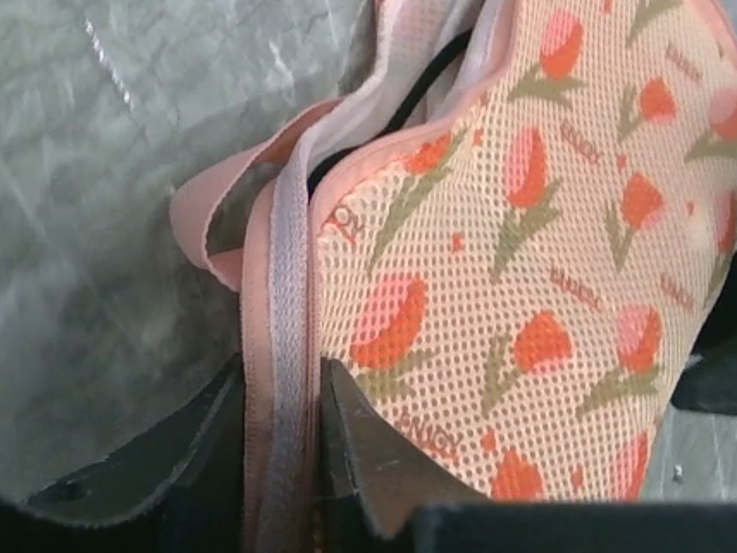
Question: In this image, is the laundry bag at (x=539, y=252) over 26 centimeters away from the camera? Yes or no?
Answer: No

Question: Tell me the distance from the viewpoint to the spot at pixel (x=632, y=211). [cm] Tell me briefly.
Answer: The spot at pixel (x=632, y=211) lies at roughly 23.7 centimeters from the camera.

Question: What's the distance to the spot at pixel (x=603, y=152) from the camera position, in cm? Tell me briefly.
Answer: The spot at pixel (x=603, y=152) has a depth from the camera of 22.9 centimeters.

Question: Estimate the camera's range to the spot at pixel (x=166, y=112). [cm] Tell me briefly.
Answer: The spot at pixel (x=166, y=112) is at a depth of 17.7 centimeters.

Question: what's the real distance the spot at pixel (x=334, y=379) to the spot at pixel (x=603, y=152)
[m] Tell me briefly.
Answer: distance from the spot at pixel (x=334, y=379) to the spot at pixel (x=603, y=152) is roughly 0.146 meters

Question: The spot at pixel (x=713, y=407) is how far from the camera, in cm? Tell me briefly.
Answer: The spot at pixel (x=713, y=407) lies at roughly 25.8 centimeters from the camera.

